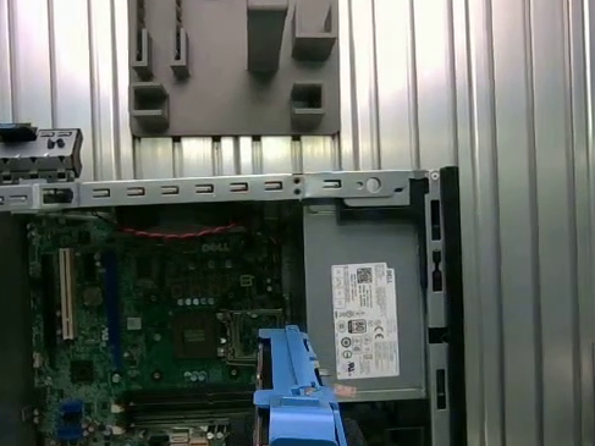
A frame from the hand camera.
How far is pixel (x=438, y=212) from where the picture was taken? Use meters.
0.327 metres.

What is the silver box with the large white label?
A computer power supply

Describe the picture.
An open computer case with its insides exposed lies on a ridged metal surface, with a blue gripper at the bottom and a dark grey holder at the top.

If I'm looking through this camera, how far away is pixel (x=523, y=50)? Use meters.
0.518 metres.

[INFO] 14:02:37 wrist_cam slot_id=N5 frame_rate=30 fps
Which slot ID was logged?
The logged slot ID is N5.

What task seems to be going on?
Assembling or disassembling a desktop computer

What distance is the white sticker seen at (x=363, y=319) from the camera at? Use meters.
0.328 metres.

